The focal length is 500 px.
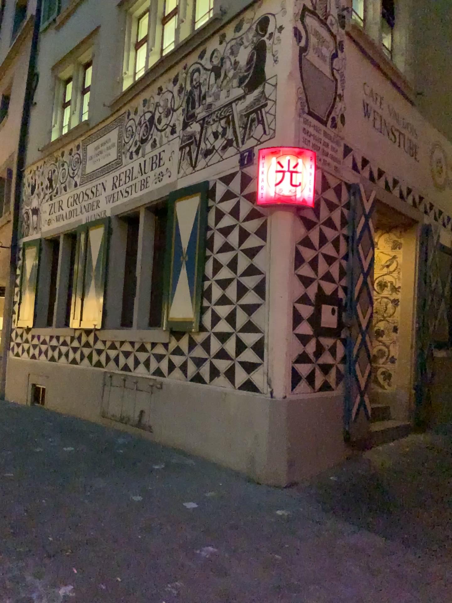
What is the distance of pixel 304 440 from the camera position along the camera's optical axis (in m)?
4.47

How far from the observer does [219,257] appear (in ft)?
16.2

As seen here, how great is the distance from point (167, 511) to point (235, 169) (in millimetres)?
3124

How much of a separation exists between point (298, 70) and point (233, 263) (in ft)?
6.24

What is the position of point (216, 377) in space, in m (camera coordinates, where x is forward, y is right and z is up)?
(4.84, -0.08, -0.79)

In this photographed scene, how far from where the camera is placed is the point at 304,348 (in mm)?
4570

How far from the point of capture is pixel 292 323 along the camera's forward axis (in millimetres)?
4473

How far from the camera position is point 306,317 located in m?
4.58

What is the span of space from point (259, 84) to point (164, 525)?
12.5 feet

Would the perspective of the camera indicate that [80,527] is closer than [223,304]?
Yes

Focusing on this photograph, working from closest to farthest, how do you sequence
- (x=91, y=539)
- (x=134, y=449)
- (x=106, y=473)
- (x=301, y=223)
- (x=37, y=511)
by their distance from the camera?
1. (x=91, y=539)
2. (x=37, y=511)
3. (x=106, y=473)
4. (x=301, y=223)
5. (x=134, y=449)

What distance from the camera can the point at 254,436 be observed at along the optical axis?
438 cm

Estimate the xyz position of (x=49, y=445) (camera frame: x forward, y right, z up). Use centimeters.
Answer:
(497, -175, -149)

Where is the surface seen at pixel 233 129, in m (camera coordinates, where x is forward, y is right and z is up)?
(4.95, 0.08, 1.64)

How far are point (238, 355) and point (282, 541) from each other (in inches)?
73.3

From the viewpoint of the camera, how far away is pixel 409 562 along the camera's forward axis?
9.37ft

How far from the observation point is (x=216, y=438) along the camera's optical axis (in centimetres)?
477

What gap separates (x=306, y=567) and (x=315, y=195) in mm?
3082

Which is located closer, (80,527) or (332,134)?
(80,527)

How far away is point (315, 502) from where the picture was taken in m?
3.83

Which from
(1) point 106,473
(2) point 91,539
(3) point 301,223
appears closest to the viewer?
(2) point 91,539

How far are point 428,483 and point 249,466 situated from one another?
1559mm
